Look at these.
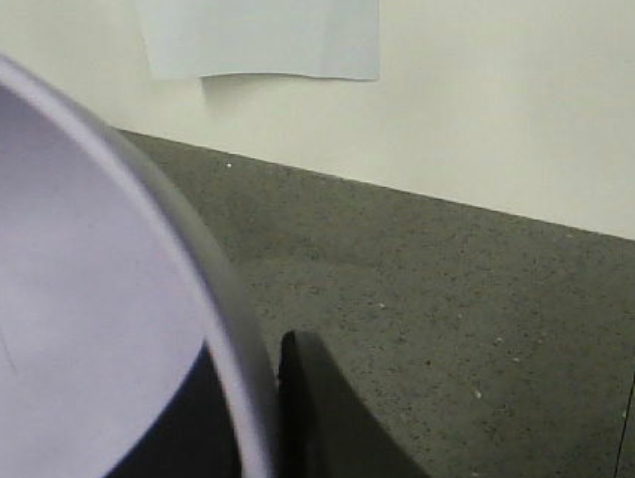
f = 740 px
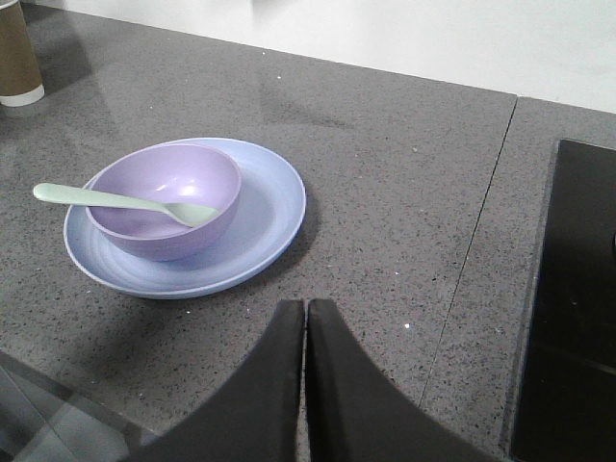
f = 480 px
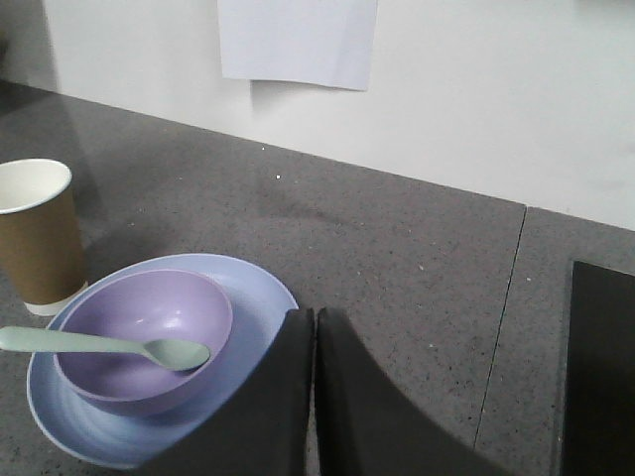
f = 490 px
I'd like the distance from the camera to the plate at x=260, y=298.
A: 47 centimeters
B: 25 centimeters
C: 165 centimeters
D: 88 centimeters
A
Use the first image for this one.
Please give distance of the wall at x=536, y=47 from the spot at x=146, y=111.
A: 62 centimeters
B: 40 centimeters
B
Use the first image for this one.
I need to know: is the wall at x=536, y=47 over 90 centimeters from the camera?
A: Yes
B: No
B
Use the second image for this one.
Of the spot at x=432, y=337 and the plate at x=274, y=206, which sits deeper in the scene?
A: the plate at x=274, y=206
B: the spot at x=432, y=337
A
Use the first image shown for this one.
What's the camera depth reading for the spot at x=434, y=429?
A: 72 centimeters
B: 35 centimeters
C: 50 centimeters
C
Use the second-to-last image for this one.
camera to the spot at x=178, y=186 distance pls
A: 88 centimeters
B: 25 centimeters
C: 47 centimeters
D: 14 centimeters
C
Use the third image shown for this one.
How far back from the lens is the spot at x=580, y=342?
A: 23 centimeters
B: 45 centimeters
B
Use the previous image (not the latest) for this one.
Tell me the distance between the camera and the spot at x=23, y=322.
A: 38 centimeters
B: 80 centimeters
A
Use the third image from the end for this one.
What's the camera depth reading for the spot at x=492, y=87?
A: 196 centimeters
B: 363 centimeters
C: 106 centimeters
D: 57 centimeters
D
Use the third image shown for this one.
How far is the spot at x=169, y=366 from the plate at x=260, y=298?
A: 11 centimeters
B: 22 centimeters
A
